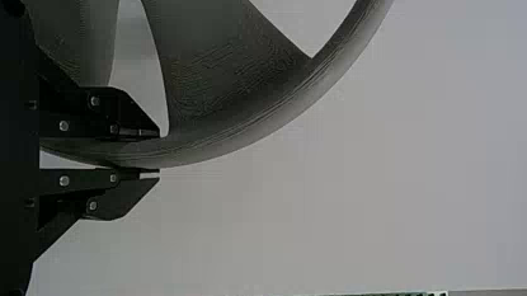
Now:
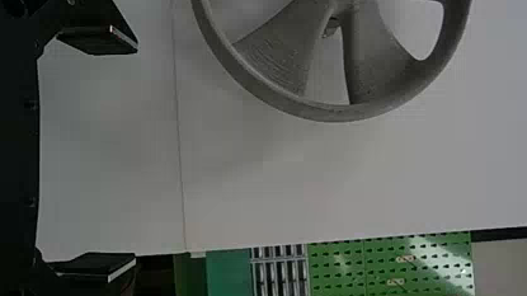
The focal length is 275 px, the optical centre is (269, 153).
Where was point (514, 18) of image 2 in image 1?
[441, 27]
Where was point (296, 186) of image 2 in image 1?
[154, 227]
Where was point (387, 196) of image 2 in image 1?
[270, 246]
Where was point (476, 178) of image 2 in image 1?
[387, 227]
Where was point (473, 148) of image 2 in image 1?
[384, 188]
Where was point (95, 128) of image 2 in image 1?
out of view
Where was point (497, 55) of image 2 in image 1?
[418, 71]
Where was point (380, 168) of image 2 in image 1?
[262, 209]
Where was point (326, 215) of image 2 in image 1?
[191, 267]
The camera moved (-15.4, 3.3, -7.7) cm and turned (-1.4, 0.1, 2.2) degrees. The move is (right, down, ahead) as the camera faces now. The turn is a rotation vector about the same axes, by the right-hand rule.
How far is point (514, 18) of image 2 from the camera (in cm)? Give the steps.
In image 1: (441, 27)
Lens distortion: small
Corrected for the turn = (441, 27) rotated by (1.4, -0.1, -2.2) degrees = (437, 12)
Disparity in x = 437 - 514 = -77 px
Pixels from centre = 437 - 269 = 168 px
Depth = (focal length × move right - pixels from centre × move ahead) / disparity = (275 × (-15.4) - 168 × (-7.7)) / (-77) = (-4235 - (-1293.6)) / (-77) = -2941.4 / (-77) = 38.2 cm
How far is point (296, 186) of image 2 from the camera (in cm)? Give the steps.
In image 1: (154, 227)
Lens distortion: small
Corrected for the turn = (154, 227) rotated by (1.4, -0.1, -2.2) degrees = (157, 224)
Disparity in x = 157 - 296 = -139 px
Pixels from centre = 157 - 269 = -112 px
Depth = (focal length × move right - pixels from centre × move ahead) / disparity = (275 × (-15.4) - (-112) × (-7.7)) / (-139) = (-4235 - 862.4) / (-139) = -5097.4 / (-139) = 36.7 cm
